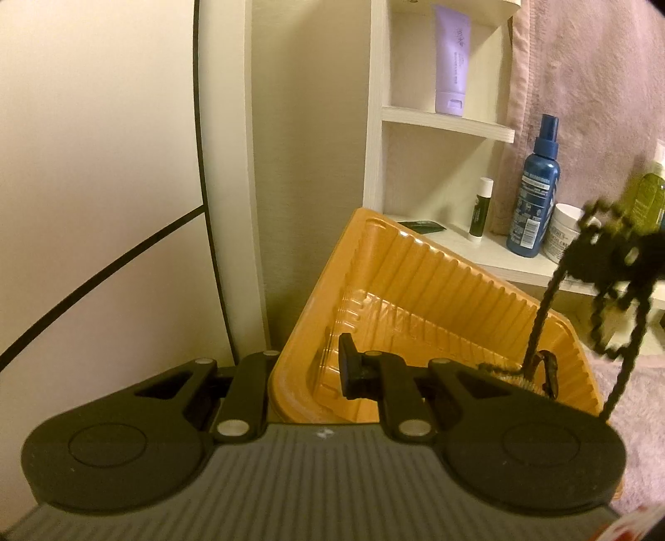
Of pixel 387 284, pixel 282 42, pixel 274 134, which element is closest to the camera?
pixel 387 284

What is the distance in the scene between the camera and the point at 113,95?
0.196 metres

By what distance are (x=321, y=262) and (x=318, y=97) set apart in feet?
0.740

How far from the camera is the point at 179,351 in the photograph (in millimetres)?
355

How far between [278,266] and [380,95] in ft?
0.976

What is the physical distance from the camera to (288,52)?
11.85 inches

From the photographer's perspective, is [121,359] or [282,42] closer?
[121,359]

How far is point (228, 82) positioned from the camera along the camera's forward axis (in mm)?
300

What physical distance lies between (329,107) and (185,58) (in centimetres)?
18.0

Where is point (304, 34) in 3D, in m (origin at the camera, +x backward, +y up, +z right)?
(-0.287, 0.263, -0.023)

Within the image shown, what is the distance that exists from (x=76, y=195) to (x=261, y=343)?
374 mm

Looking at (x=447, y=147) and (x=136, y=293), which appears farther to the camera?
(x=447, y=147)

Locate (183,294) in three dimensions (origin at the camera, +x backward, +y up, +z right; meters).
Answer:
(-0.356, -0.039, -0.174)

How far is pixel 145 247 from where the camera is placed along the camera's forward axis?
0.921 ft

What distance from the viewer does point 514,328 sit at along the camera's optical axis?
0.245m

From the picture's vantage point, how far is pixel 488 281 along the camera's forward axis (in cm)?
23.7

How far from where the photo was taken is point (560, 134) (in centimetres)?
24.7

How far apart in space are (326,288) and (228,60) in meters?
0.301

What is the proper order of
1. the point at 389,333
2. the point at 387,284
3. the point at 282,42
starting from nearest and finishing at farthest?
the point at 389,333 → the point at 387,284 → the point at 282,42

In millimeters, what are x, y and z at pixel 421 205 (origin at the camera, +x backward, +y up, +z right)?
(-355, 69, 115)

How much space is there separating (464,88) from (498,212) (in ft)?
0.496

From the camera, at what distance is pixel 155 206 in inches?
11.27
